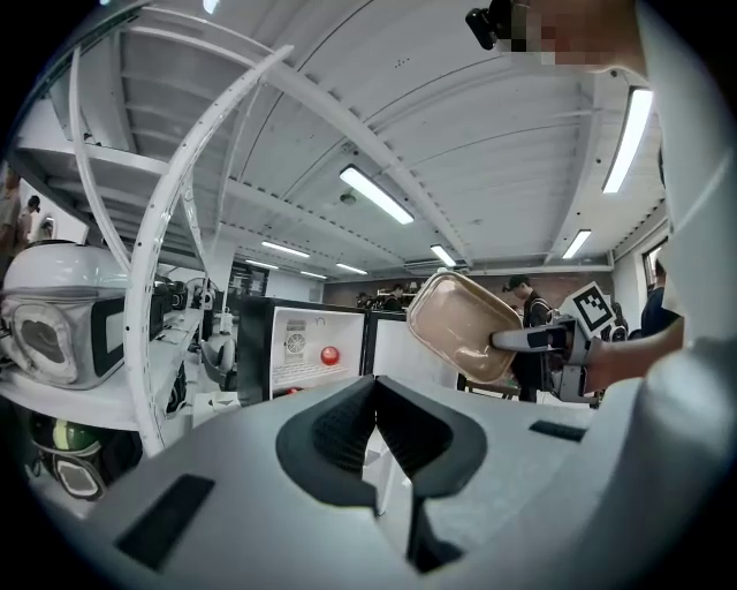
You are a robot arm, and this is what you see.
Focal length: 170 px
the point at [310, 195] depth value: 2.42 m
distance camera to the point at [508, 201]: 1.89 m
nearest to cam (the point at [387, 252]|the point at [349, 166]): The point at [349, 166]
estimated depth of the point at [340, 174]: 1.53 m
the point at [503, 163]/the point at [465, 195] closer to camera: The point at [503, 163]
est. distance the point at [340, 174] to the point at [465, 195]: 1.68 m
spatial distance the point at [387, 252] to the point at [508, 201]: 3.04 m
